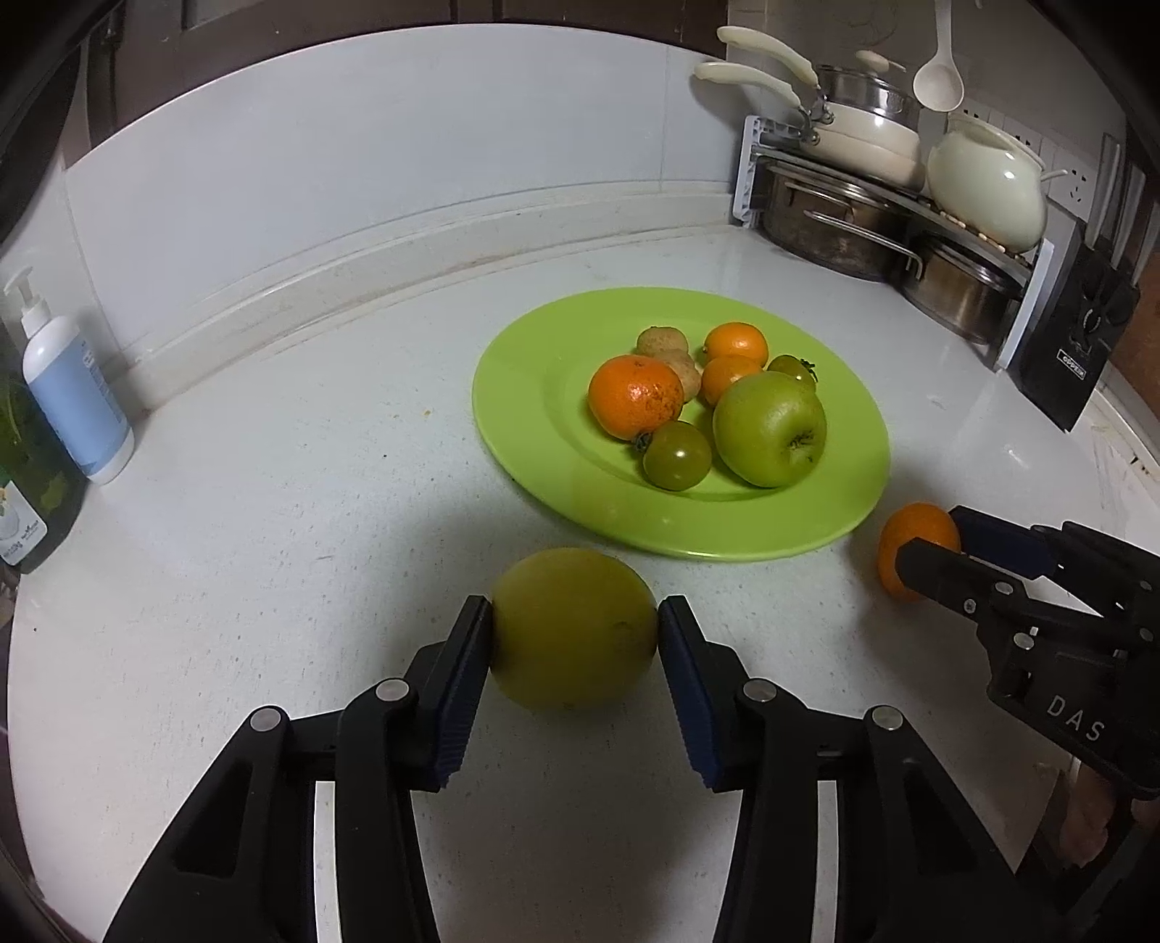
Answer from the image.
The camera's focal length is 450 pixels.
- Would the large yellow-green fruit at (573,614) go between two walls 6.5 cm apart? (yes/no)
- Yes
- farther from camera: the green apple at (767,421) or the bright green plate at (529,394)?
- The bright green plate is the farther one.
